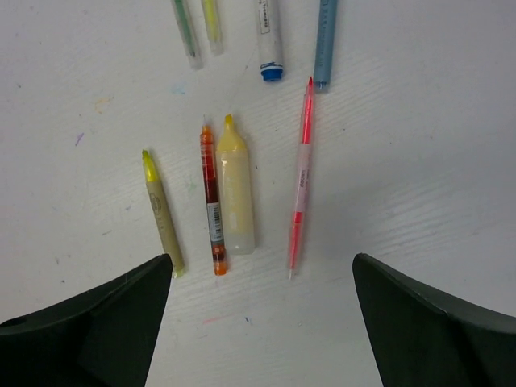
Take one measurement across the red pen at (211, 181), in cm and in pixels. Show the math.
True size ≈ 11.9 cm
Edges: (205, 123), (221, 275)
Apparent size = sqrt((221 - 205)^2 + (275 - 123)^2) = 153 px
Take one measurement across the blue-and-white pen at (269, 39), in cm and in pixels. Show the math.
True size ≈ 1.6 cm
Edges: (257, 41), (280, 39)
Apparent size = sqrt((280 - 257)^2 + (41 - 39)^2) = 23 px
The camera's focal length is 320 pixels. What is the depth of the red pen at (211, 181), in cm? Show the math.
Distance = focal length * true size / apparent size = 320 * 11.9 / 153 = 24.9 cm
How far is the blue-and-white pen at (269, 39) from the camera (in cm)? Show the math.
Distance = focal length * true size / apparent size = 320 * 1.6 / 23 = 22.3 cm
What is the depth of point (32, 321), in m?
0.076
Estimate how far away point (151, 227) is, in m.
0.266
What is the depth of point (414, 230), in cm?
22.2
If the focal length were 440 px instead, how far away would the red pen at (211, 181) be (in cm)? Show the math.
Distance = focal length * true size / apparent size = 440 * 11.9 / 153 = 34.2 cm
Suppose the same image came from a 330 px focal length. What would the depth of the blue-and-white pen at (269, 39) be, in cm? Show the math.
Distance = focal length * true size / apparent size = 330 * 1.6 / 23 = 23.0 cm
